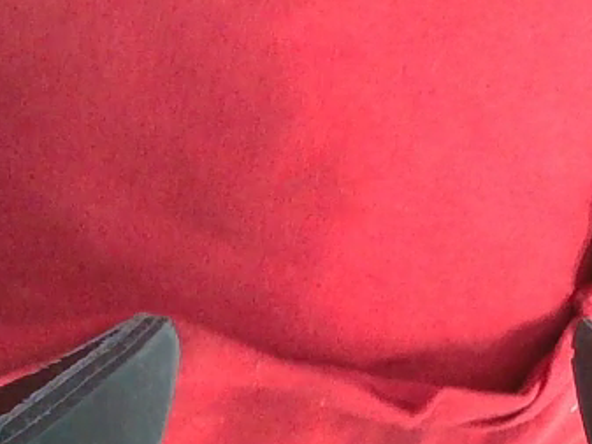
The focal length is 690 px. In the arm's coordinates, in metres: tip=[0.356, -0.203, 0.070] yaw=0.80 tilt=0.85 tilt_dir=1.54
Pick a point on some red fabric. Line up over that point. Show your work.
Red fabric: pixel (380, 104)
Spot straight below the gripper: (246, 264)
Error right in the picture ≈ 0.046 m
Error up in the picture ≈ 0.039 m
Picture right, in the arm's axes = (cos(yaw), sin(yaw)) = (cos(0.80), sin(0.80)) = (0.697, 0.717)
Picture up, in the arm's axes = (-sin(yaw), cos(yaw)) = (-0.717, 0.697)
Move = error right × picture right + error up × picture up = 0.046 × (0.697, 0.717) + 0.039 × (-0.717, 0.697) = (0.004, 0.060) m
Goal = tip + move = (0.356, -0.203) + (0.004, 0.060) = (0.360, -0.143) m
Distance to move = √(0.004² + 0.060²) = 0.060 m
Lined up already (within 0.02 m)? 0.060 ≥ 0.02, so no
